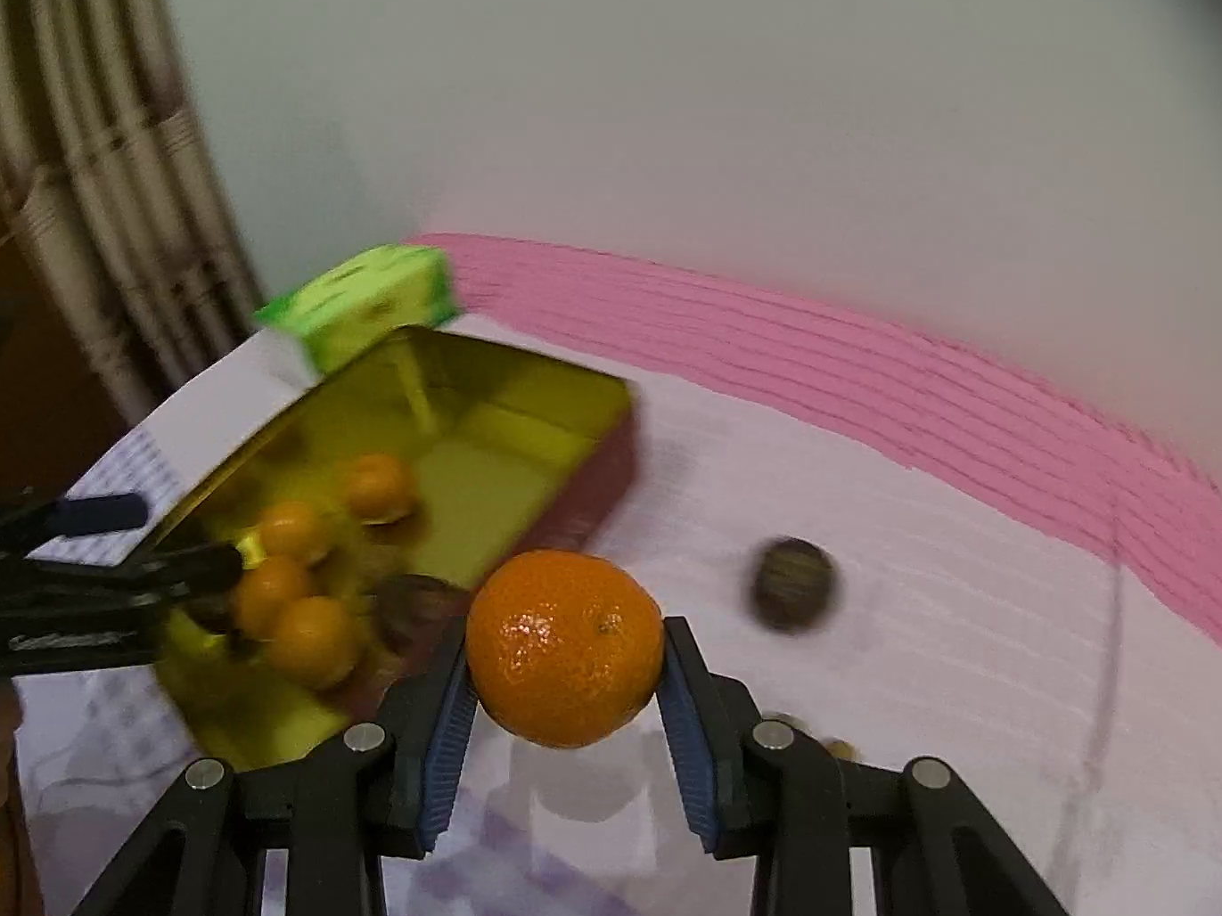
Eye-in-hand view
Query: If the camera were pointing due north, would the orange tangerine located at (x=560, y=617) be east or west of the dark round fruit located at (x=793, y=584)?
Result: west
Query: To stack the dark round fruit located at (x=793, y=584) on top of the orange tangerine located at (x=560, y=617), which way across the picture must the dark round fruit located at (x=793, y=584) be moved, left or right?
Result: left
